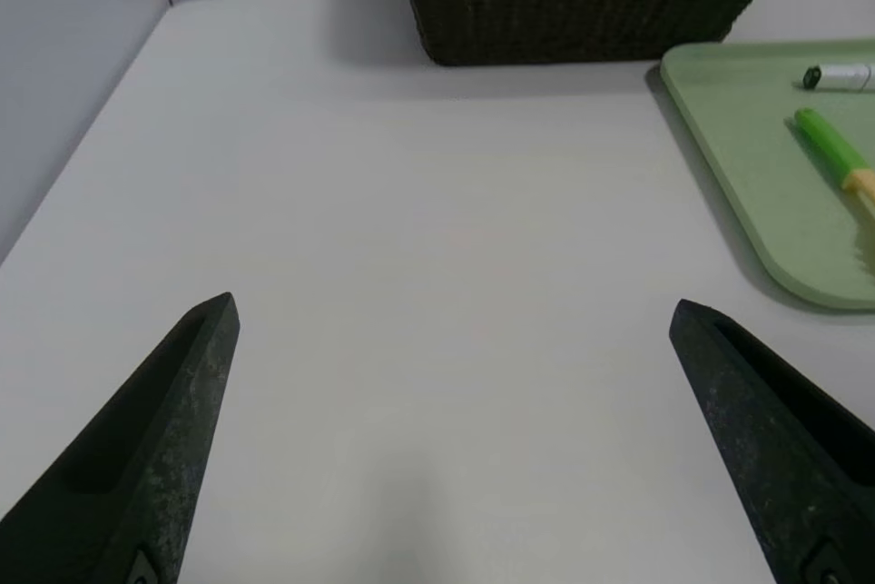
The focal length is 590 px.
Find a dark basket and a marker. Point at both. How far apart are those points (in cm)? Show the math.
Dark basket: at (475, 30), depth ≈ 43.1 cm
Marker: at (830, 75), depth ≈ 40.6 cm
Offset in the image plane ≈ 25.1 cm
Depth offset = 43.1 - 40.6 = 2.5 cm
Total distance = sqrt(offset in the image plane^2 + depth offset^2) = sqrt(25.1^2 + 2.5^2) = 25.2 cm
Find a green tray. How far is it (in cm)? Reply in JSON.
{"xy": [733, 83], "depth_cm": 42.8}
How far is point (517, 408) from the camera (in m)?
0.262
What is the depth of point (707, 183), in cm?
35.8
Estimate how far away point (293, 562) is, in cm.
22.3
